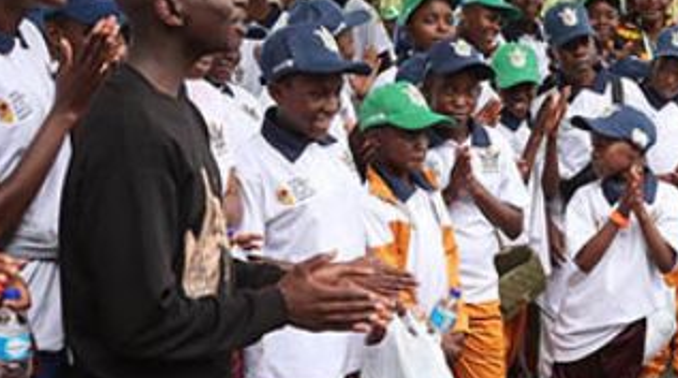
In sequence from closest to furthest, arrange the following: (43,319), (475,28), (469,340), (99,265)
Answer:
(99,265) < (43,319) < (469,340) < (475,28)

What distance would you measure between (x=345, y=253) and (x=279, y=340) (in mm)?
382

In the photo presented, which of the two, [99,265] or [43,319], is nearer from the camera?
[99,265]

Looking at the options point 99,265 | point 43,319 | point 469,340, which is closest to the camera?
point 99,265

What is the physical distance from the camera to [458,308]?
4.27 m

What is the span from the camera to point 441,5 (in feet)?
18.4

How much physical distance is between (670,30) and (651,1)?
56.3 inches

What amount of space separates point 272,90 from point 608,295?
72.3 inches

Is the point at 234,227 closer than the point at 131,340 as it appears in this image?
No

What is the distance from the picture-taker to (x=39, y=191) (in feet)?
10.4

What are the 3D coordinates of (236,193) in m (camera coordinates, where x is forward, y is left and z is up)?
(3.71, 0.33, -0.02)

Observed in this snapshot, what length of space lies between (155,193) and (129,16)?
51 cm

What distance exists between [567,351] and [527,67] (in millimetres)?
1288

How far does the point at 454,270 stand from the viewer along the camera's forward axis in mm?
4240

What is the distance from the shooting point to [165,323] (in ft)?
8.09

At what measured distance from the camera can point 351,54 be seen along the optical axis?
18.3ft

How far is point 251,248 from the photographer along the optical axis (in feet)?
11.8

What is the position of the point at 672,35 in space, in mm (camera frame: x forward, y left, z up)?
(5948, -1750, 806)

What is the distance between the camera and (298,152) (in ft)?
12.2

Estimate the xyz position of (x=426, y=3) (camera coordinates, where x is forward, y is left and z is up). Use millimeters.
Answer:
(5586, -430, 906)

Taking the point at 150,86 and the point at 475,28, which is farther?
the point at 475,28

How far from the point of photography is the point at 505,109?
5.33 meters

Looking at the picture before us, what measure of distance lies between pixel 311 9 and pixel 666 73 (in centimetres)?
212
